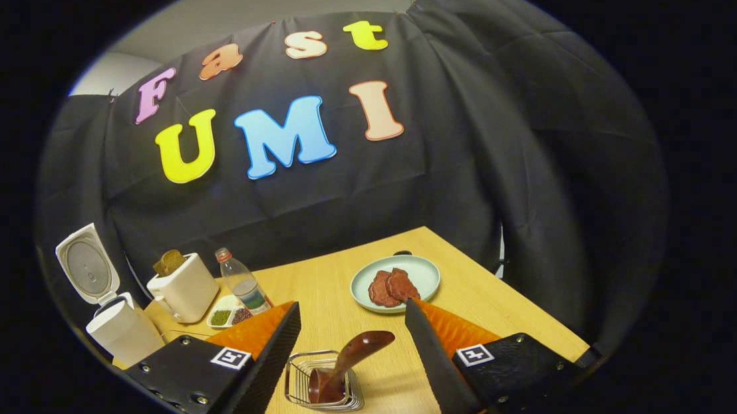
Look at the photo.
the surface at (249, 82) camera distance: 64.7cm
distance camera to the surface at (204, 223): 69.7cm
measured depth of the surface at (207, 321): 36.7cm
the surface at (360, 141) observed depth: 76.5cm
